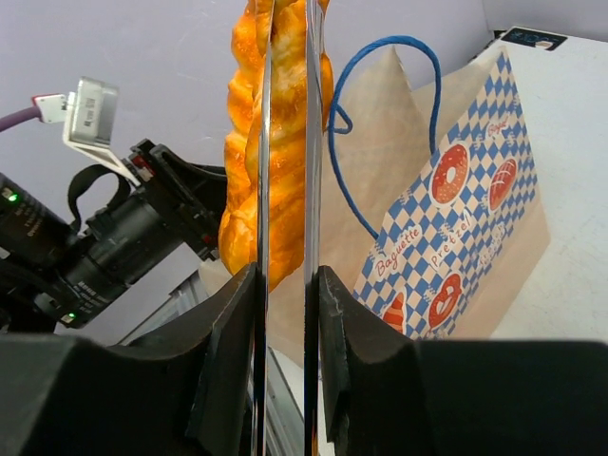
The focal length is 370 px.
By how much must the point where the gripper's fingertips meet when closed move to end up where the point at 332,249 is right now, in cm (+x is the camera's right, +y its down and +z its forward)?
(3.9, 0.2, 28.7)

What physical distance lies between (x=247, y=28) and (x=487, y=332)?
37.9 centimetres

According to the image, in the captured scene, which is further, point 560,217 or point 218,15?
point 218,15

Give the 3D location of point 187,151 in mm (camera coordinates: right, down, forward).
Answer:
(-192, -135, 611)

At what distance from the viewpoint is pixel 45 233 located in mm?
248

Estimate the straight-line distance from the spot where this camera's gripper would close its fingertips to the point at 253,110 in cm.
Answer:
10.1

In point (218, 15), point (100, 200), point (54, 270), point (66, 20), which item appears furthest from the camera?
point (100, 200)

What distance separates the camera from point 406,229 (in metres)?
0.264

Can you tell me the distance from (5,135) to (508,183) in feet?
1.984

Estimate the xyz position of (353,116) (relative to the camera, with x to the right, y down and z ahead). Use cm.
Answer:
(5.0, -11.8, 37.6)

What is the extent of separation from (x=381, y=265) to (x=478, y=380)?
22.2cm

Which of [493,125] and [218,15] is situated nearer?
[493,125]

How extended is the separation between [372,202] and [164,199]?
0.830 feet

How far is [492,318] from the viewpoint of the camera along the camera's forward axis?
0.395 m

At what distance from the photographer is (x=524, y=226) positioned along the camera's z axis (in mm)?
379

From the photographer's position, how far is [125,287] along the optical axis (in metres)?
0.293

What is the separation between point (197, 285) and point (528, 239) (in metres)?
0.587

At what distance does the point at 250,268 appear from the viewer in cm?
13.8

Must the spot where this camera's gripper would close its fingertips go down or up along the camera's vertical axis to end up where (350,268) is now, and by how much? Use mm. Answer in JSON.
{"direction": "down", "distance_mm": 27}

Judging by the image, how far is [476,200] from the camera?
0.987ft

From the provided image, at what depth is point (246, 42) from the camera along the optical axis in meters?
0.216

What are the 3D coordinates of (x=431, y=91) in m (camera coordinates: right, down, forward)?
(0.112, -0.125, 0.327)

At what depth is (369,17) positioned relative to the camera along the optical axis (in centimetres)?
62.0

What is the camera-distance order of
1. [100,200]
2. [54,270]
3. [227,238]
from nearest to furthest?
[227,238] < [54,270] < [100,200]

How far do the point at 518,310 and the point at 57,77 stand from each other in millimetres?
642

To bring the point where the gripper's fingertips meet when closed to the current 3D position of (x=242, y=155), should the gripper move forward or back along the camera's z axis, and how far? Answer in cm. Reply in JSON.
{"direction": "forward", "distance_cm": 7.3}
